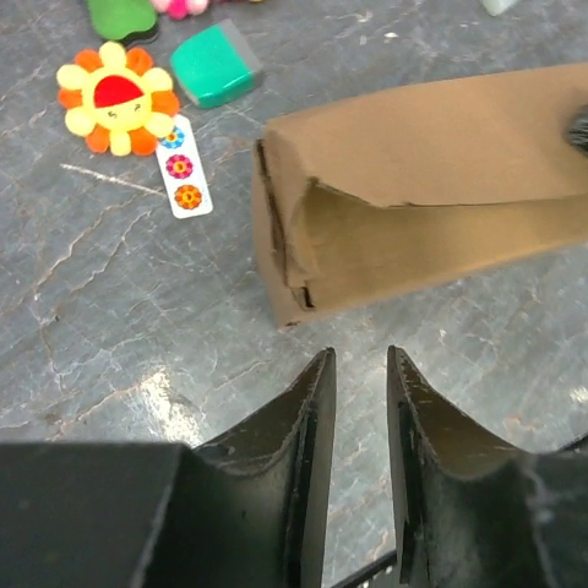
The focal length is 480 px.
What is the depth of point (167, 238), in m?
0.320
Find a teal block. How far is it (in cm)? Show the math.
Position in the image: (216, 66)
Edges: (183, 87), (248, 46)
Size in the image = √((248 - 183)² + (87 - 46)²) = 77 px
Actual size ≈ 5.2 cm
Depth = focal length × actual size / size in the image = 480 × 5.2 / 77 = 32.4 cm
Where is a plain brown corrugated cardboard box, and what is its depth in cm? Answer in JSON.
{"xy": [390, 192], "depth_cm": 13.4}
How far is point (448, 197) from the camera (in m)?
0.139
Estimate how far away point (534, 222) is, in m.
0.177
